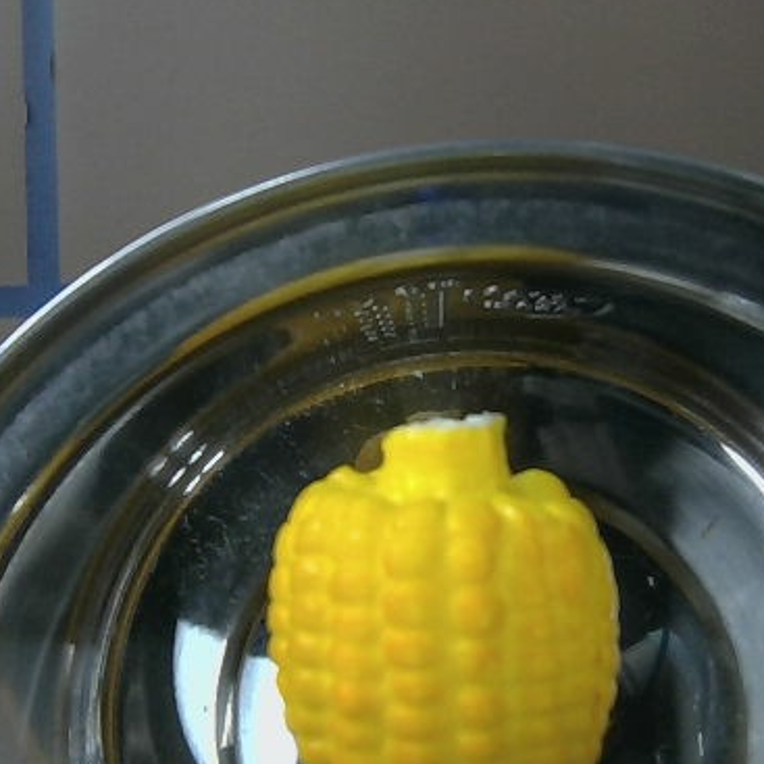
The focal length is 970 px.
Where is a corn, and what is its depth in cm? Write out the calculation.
Pixel: (446, 644)
Edges: (279, 684), (615, 684)
Size in the image = 615 - 279 = 336 px
Physical size ≈ 4.8 cm
Distance from the camera = focal length × physical size / size in the image = 970 × 4.8 / 336 = 13.9 cm
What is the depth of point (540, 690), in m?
0.130
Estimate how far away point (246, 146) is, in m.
0.294
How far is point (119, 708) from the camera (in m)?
0.224
